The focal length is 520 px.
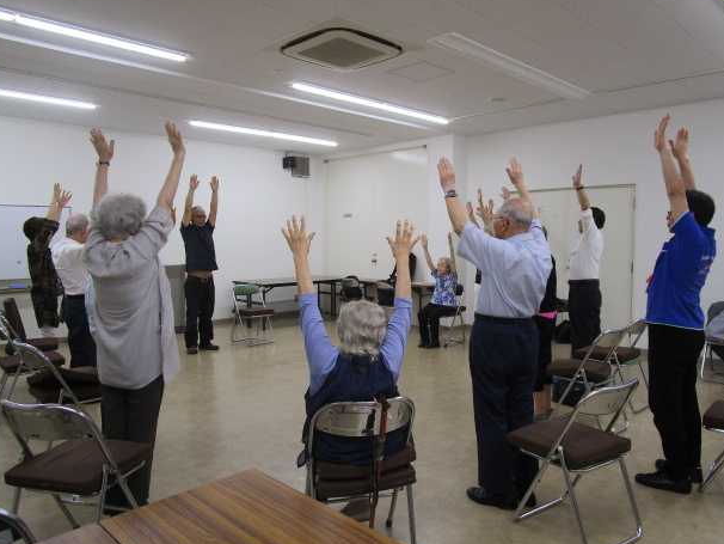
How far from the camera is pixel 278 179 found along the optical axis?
9669 mm

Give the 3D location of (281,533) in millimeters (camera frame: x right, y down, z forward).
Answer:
(-194, 631, 1264)

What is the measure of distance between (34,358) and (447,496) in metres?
2.58

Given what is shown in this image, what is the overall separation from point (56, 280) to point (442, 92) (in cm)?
433

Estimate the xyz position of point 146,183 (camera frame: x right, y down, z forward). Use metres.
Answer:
(-3.31, -1.36, 8.03)

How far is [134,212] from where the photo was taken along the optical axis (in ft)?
7.69

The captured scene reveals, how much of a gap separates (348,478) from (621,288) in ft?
19.2

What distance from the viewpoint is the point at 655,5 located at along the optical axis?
3.54 m

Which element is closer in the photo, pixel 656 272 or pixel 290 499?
pixel 290 499

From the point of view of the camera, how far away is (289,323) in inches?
355

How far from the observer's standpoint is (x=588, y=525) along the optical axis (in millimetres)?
2685

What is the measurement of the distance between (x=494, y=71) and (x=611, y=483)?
12.0 ft

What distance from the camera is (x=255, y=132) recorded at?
26.1ft

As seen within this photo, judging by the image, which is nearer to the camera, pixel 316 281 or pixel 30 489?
pixel 30 489

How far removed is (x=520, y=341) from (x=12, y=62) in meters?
5.07

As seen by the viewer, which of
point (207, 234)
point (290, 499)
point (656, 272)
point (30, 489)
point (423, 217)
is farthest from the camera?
point (423, 217)

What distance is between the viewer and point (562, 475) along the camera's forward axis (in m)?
3.23

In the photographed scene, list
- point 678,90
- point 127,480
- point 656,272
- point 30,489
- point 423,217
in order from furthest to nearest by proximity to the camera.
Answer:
point 423,217 > point 678,90 > point 656,272 > point 127,480 > point 30,489

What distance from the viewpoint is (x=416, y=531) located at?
2.62 meters

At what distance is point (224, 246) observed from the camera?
8.98 m

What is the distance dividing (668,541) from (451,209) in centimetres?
192

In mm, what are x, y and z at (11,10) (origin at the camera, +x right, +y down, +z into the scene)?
(-2472, -1845, 3700)
